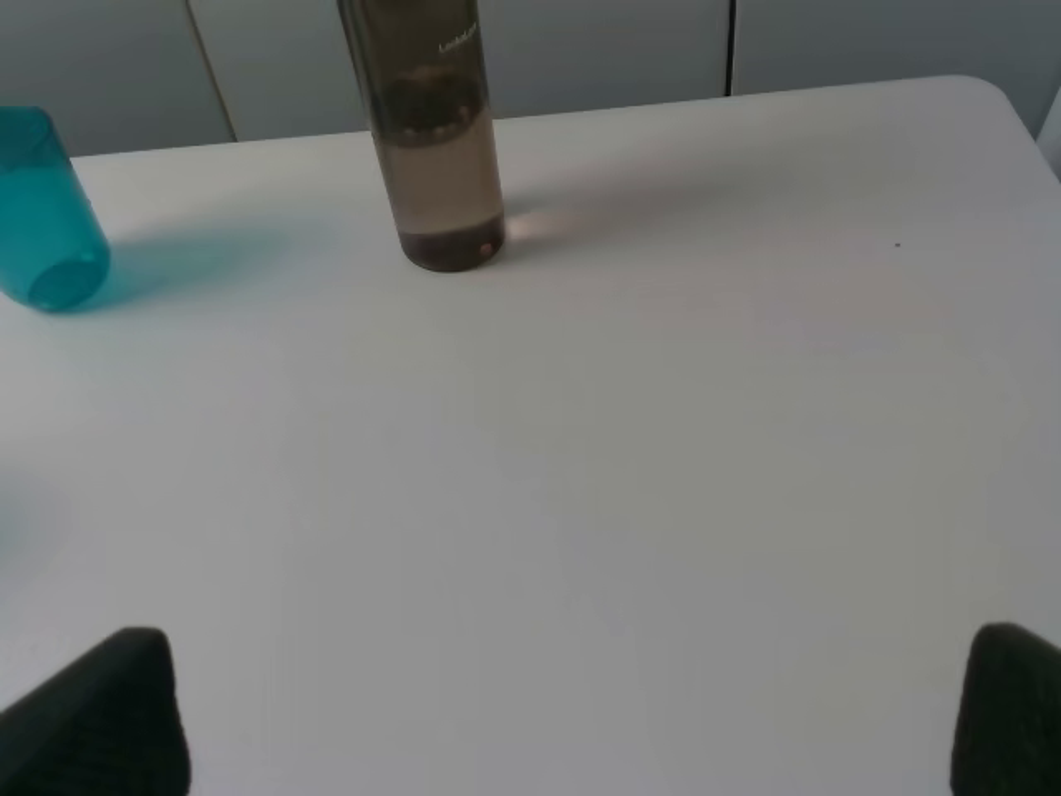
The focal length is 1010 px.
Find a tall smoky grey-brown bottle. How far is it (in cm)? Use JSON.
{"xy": [415, 48], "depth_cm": 41.2}
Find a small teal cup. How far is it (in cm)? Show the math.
Location: (53, 244)
Edges: (55, 130), (55, 310)
Apparent size = 310 − 130 = 180 px
Actual size ≈ 8.8 cm
Depth = focal length × actual size / apparent size = 1010 × 8.8 / 180 = 49.4 cm
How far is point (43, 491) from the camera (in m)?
0.41
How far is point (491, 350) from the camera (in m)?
0.45
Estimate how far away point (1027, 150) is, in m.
0.52
